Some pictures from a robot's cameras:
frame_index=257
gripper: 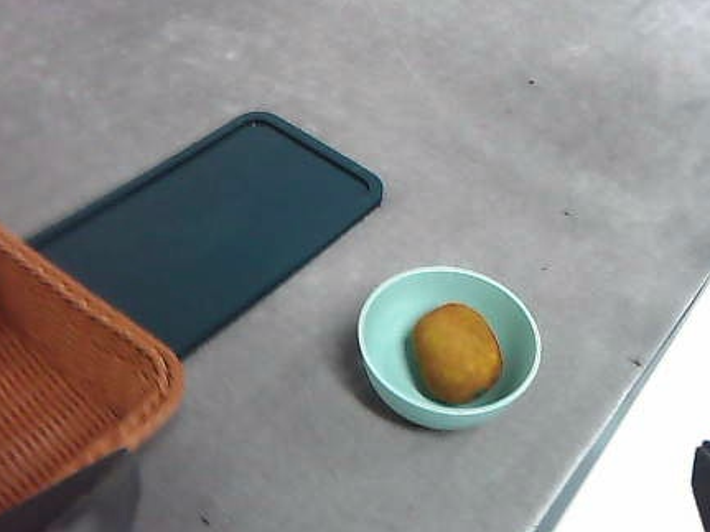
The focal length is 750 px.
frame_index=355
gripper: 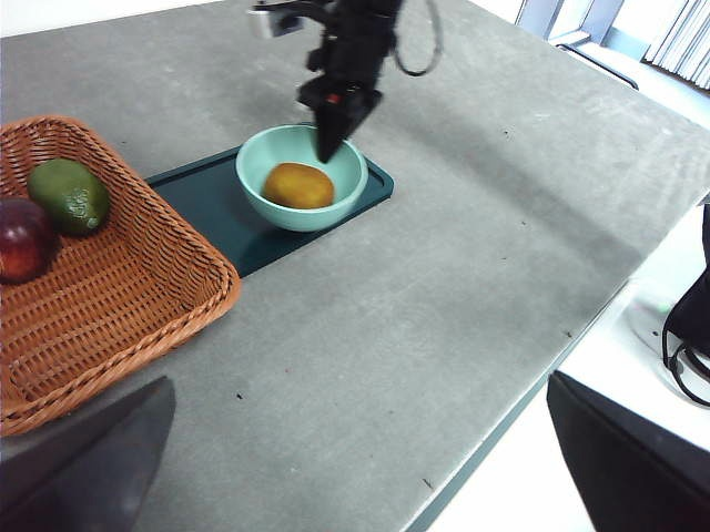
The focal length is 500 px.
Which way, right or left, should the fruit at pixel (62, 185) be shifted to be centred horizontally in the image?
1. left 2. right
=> 2.
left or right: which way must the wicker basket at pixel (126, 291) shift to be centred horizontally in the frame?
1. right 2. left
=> 1.
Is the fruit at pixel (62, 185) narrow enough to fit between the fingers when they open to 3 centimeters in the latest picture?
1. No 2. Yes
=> 1.
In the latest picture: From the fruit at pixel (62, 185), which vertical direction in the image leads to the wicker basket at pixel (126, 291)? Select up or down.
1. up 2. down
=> 2.
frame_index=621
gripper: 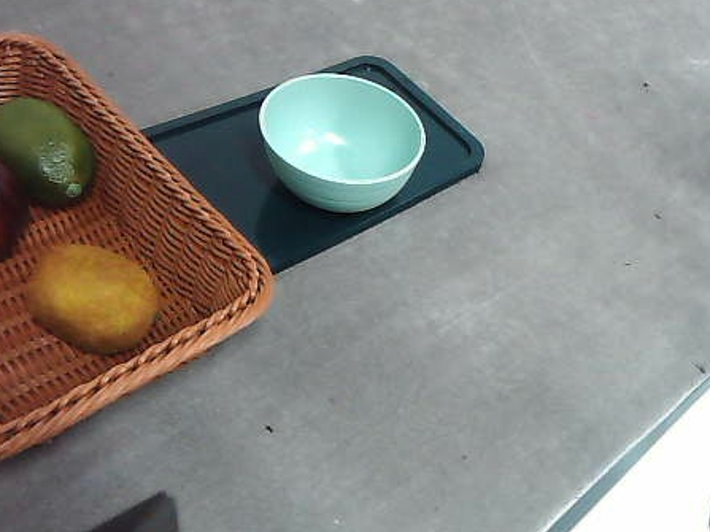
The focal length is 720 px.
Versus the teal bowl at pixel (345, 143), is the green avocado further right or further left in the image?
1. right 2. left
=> 2.
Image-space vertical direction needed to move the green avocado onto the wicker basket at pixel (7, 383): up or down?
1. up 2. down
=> 2.
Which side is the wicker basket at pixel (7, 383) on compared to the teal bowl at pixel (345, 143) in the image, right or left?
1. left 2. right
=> 1.
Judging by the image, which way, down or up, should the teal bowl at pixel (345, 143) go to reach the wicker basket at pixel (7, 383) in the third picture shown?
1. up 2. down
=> 2.
